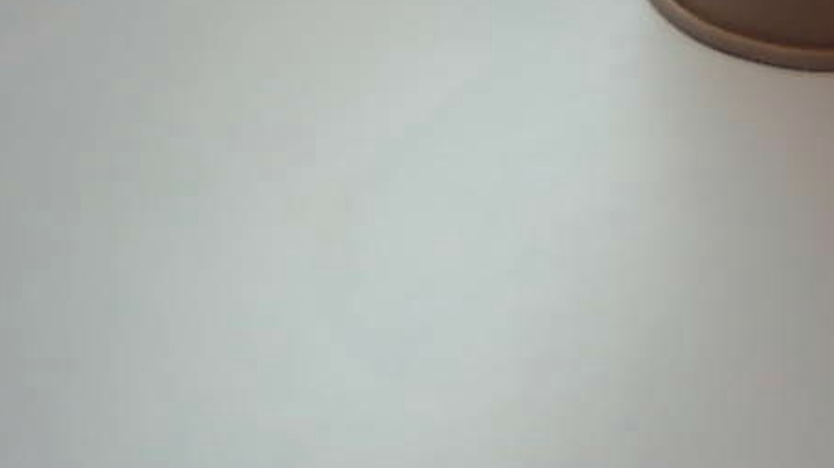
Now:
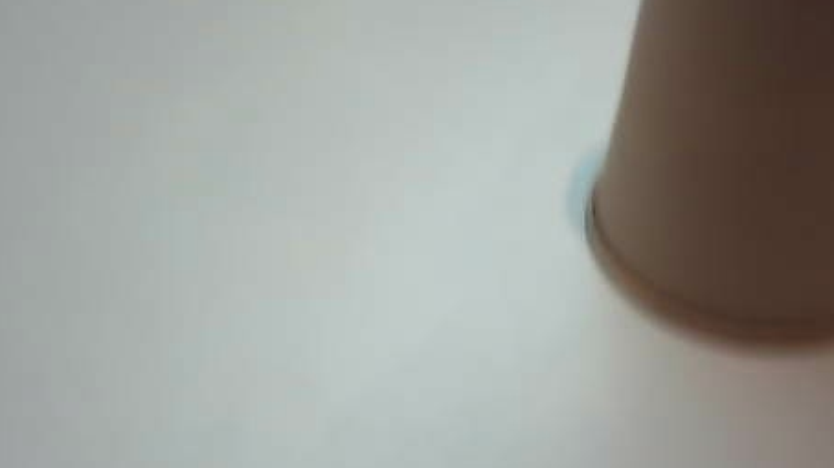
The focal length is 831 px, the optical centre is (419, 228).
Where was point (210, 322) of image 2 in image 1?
[213, 109]
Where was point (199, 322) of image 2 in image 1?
[201, 110]
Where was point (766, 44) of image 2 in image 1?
out of view
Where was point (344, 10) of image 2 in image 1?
out of view
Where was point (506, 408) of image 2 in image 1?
[545, 169]
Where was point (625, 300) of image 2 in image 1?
[685, 42]
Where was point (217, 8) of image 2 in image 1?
out of view
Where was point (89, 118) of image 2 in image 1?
out of view
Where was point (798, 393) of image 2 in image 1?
out of view
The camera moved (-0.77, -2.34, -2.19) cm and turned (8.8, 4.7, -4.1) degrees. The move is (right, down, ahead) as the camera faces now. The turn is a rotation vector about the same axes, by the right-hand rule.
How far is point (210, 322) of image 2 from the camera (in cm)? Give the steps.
Match in image 1: (213, 109)
Lens distortion: small
Without the rotation = (213, 109) rotated by (-8.8, -4.7, 4.1) degrees = (146, 219)
Parallax in y = 219 − 322 = -103 px
Pixels from centre = 219 − 228 = -9 px
Depth = (focal length × move down − pixels from centre × move ahead) / parallax = (831 × (-2.34) − (-9) × (-2.19)) / (-103) = (-1944.54 − 19.71) / (-103) = -1964.25 / (-103) = 19.1 cm
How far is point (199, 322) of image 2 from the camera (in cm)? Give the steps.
Match in image 1: (201, 110)
Lens distortion: small
Without the rotation = (201, 110) rotated by (-8.8, -4.7, 4.1) degrees = (134, 219)
Parallax in y = 219 − 322 = -103 px
Pixels from centre = 219 − 228 = -9 px
Depth = (focal length × move down − pixels from centre × move ahead) / parallax = (831 × (-2.34) − (-9) × (-2.19)) / (-103) = (-1944.54 − 19.71) / (-103) = -1964.25 / (-103) = 19.1 cm
